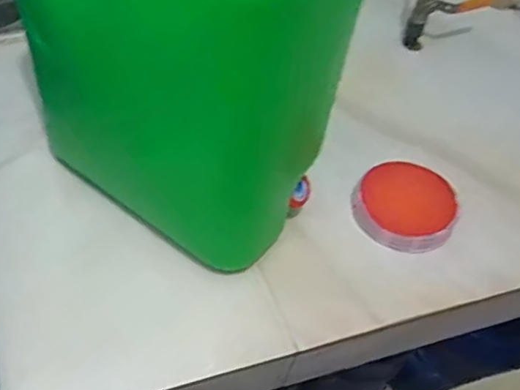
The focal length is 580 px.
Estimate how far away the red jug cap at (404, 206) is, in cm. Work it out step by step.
Endpoints: (351, 205), (458, 205)
Real span ≈ 13.0 cm
Span in pixels = 458 − 351 = 107 px
Distance from the camera = focal length × real span ÷ span in pixels = 580 × 13.0 ÷ 107 = 70.5 cm
